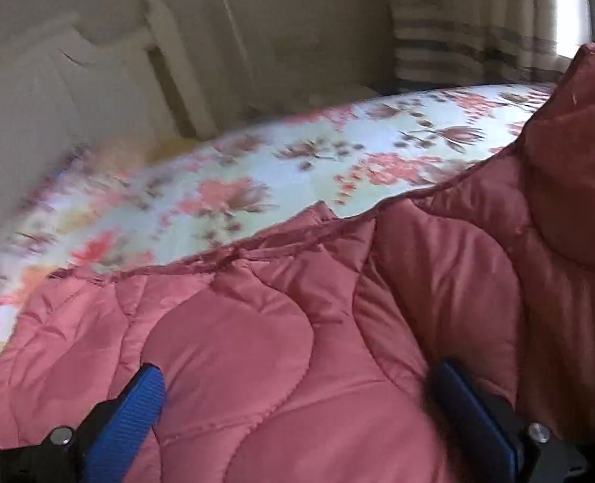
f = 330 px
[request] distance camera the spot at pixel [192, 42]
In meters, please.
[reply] 0.861m
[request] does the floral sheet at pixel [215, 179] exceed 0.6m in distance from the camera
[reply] nope
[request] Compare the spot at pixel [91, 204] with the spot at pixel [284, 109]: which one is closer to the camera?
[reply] the spot at pixel [91, 204]
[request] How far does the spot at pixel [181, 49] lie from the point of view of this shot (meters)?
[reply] 0.846m
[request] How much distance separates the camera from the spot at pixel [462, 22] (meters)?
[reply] 0.583m
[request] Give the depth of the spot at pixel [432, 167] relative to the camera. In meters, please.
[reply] 0.259m
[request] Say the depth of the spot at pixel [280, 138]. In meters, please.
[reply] 0.377m
